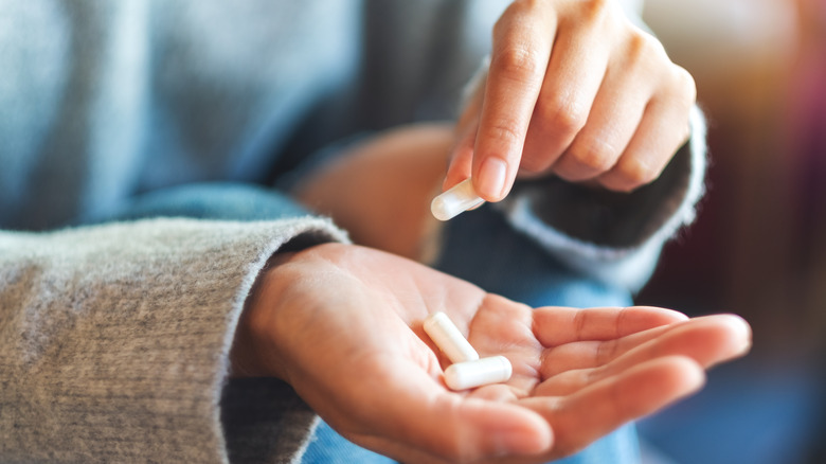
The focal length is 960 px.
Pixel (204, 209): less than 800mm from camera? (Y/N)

Y

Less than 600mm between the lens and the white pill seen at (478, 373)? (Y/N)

Y

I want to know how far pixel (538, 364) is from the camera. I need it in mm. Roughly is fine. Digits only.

289

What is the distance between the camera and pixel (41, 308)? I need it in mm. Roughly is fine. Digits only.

303

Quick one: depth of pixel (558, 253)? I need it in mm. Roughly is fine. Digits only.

385

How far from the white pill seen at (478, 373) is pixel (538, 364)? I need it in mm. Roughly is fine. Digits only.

25

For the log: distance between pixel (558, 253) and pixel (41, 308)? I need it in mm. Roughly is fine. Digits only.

194

